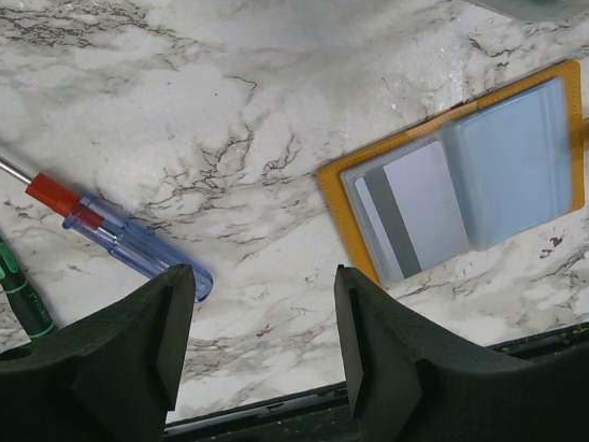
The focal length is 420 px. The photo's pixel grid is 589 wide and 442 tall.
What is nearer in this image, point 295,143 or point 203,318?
point 295,143

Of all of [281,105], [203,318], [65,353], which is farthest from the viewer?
[203,318]

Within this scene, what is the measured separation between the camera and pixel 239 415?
362 mm

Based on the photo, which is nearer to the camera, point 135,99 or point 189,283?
point 189,283

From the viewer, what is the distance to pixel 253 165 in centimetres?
24.8

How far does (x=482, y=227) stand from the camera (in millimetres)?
275

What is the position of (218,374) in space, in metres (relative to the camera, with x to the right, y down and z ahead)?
(-0.060, 0.121, 0.330)

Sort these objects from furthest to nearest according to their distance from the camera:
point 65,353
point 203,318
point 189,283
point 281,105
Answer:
point 203,318 > point 281,105 > point 189,283 > point 65,353

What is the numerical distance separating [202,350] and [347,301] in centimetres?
22.2

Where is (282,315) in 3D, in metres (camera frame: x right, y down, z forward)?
(-0.009, 0.069, 0.308)

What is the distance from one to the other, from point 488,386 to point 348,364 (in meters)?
0.087

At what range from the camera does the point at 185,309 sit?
0.135m

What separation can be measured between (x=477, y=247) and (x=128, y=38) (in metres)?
0.245

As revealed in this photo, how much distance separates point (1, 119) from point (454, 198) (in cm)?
26.1

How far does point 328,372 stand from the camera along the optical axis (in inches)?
13.56

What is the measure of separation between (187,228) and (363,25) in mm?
154

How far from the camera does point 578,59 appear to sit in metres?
0.242

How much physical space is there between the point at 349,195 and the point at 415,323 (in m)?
0.165

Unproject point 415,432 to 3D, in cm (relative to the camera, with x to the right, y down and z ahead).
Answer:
(1.9, 3.2, 6.5)

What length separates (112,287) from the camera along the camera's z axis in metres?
0.277

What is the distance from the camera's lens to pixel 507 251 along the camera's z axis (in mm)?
305

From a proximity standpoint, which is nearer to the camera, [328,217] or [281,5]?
[281,5]

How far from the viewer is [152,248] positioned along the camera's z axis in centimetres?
25.3
